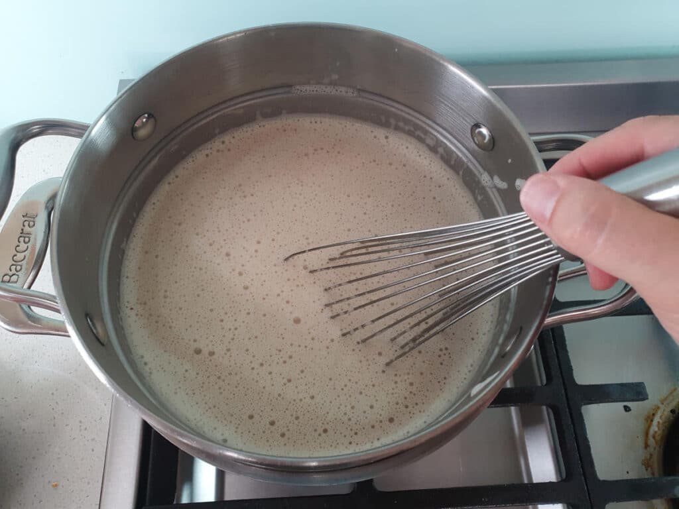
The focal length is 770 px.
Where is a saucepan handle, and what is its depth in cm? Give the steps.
Location: (589, 308)
Edges: (544, 319), (638, 293)
Span in pixels = √((638 - 544)² + (319 - 293)²) = 98 px
True span ≈ 4.1 cm
Depth = focal length × true span / span in pixels = 770 × 4.1 / 98 = 32.2 cm
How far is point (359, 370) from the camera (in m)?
0.370
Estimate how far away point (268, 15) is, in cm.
40.6
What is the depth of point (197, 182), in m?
0.425
